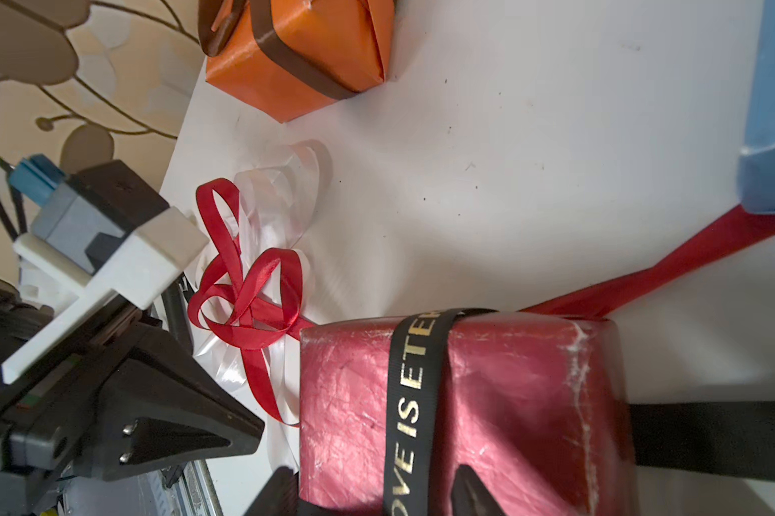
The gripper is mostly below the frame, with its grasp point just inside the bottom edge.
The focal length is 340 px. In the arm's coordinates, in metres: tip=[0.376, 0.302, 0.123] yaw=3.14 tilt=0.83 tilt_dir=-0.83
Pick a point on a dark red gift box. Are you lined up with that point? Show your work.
Dark red gift box: at (532, 412)
Where the gripper would land if it went straight down: (429, 451)
Error right in the image ≈ 0.034 m
Error up in the image ≈ 0.017 m
Image right, in the arm's axes = (cos(yaw), sin(yaw)) = (cos(3.14), sin(3.14)) = (-1.000, 0.002)
Image up, in the arm's axes = (-sin(yaw), cos(yaw)) = (-0.002, -1.000)
Move = error right * image right + error up * image up = 0.034 * (-1.000, 0.002) + 0.017 * (-0.002, -1.000) = (-0.034, -0.017) m
Goal = tip + move = (0.376, 0.302) + (-0.034, -0.017) = (0.342, 0.285) m
Distance to move = sqrt((-0.034)^2 + (-0.017)^2) = 0.038 m
Lined up (within 0.02 m)? 0.038 >= 0.02, so no
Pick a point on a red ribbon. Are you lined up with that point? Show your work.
Red ribbon: at (241, 332)
Where the gripper would land if it went straight down: (429, 451)
Error right in the image ≈ -0.235 m
Error up in the image ≈ 0.042 m
Image right, in the arm's axes = (cos(yaw), sin(yaw)) = (cos(3.14), sin(3.14)) = (-1.000, 0.002)
Image up, in the arm's axes = (-sin(yaw), cos(yaw)) = (-0.002, -1.000)
Move = error right * image right + error up * image up = -0.235 * (-1.000, 0.002) + 0.042 * (-0.002, -1.000) = (0.235, -0.042) m
Goal = tip + move = (0.376, 0.302) + (0.235, -0.042) = (0.611, 0.260) m
Distance to move = sqrt(0.235^2 + (-0.042)^2) = 0.239 m
Lined up (within 0.02 m)? 0.239 >= 0.02, so no
